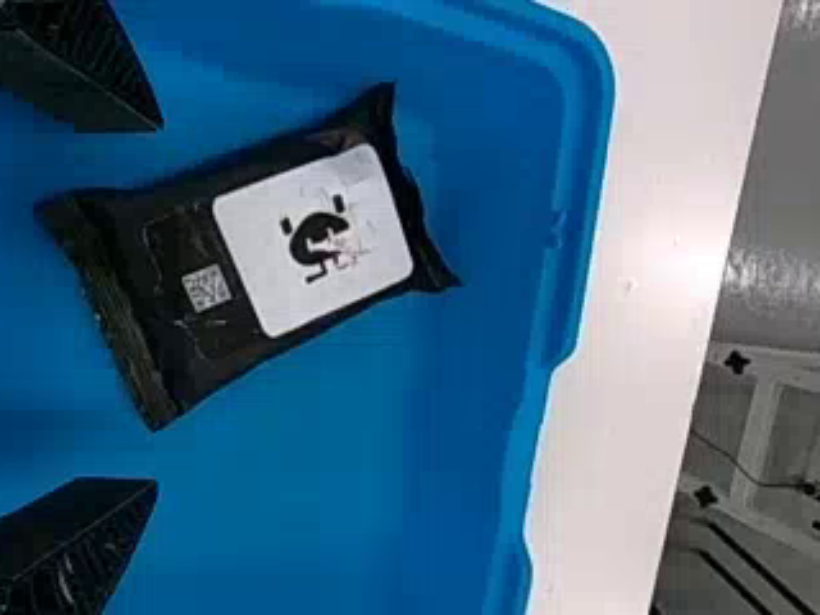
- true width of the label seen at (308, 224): 2.6 inches.
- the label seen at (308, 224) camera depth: 8.2 inches.
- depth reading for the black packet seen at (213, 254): 7.9 inches.
